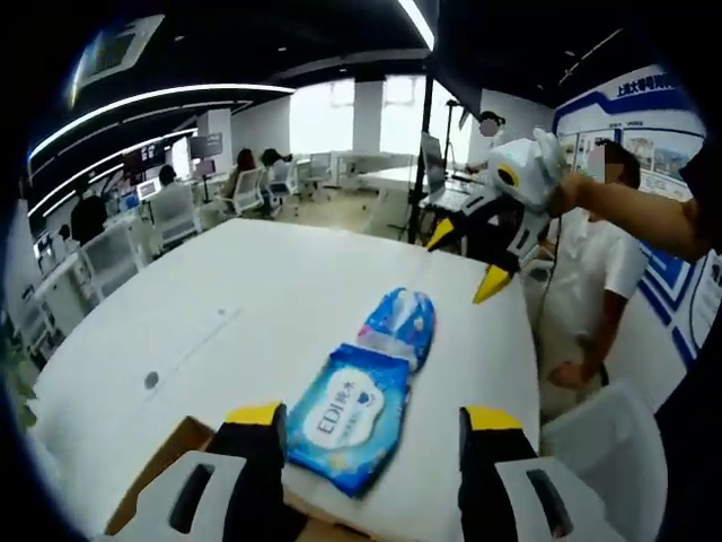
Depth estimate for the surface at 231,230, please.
approximately 0.81 meters
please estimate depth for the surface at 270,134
approximately 3.93 meters
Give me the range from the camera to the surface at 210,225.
approximately 2.33 meters
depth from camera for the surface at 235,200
approximately 2.15 meters
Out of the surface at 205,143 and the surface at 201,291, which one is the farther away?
the surface at 205,143
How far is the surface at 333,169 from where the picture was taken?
approximately 4.06 meters
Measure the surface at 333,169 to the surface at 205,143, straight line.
approximately 2.49 meters
